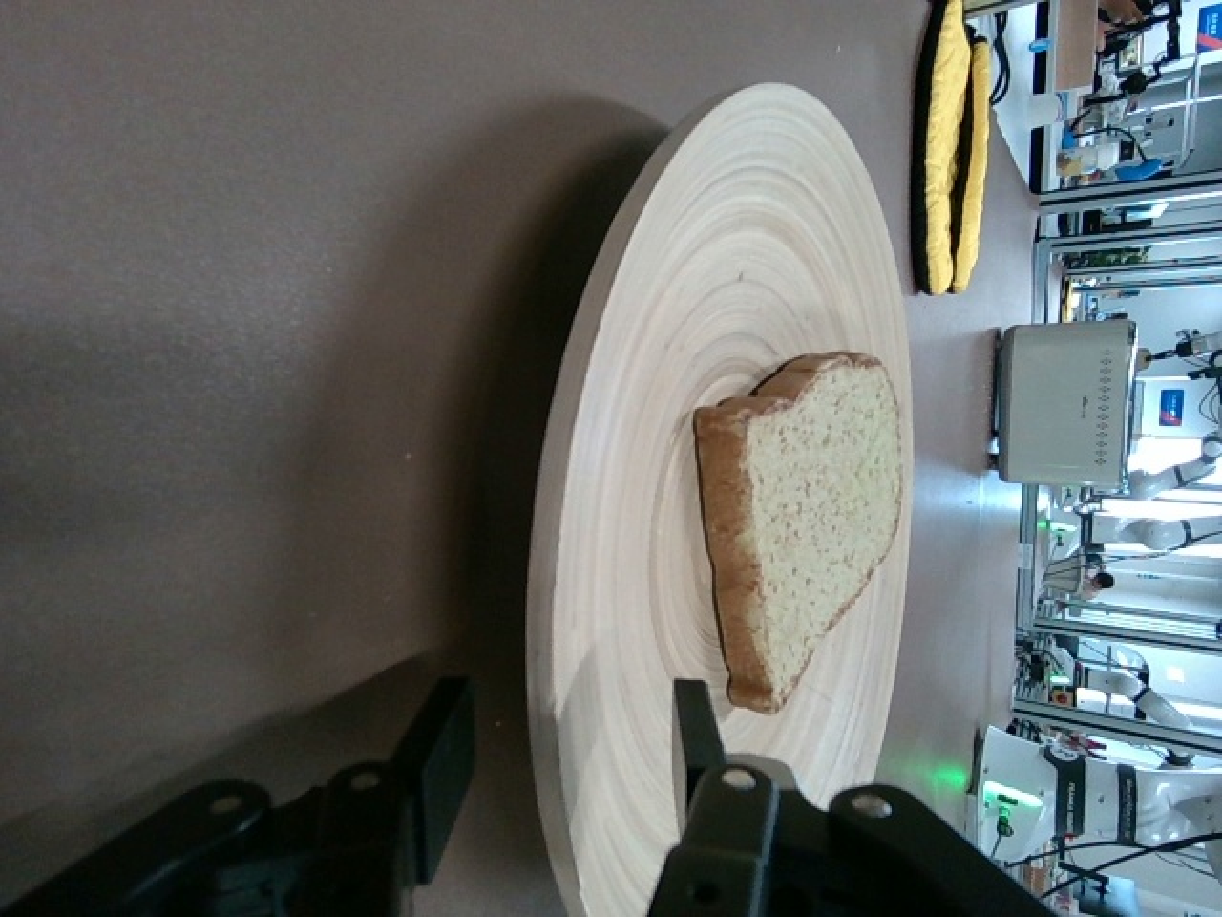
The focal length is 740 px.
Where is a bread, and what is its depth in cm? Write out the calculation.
Position in the image: (799, 459)
Edge pixels: (789, 361), (820, 640)
Size in the image = √((820 - 789)² + (640 - 361)²) = 281 px
Physical size ≈ 11.4 cm
Depth = focal length · physical size / size in the image = 740 · 11.4 / 281 = 30.0 cm
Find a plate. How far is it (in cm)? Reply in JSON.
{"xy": [745, 258], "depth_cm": 25.0}
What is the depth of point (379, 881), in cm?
8.7
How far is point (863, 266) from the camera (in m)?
0.319
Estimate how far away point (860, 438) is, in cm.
31.8
